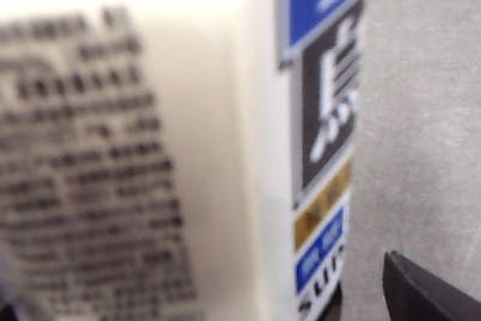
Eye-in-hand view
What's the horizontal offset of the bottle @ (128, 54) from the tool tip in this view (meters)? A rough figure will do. Left 0.01 m.
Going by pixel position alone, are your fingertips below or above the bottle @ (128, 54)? Below.
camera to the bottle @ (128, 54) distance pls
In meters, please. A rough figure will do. Approximately 0.04 m.
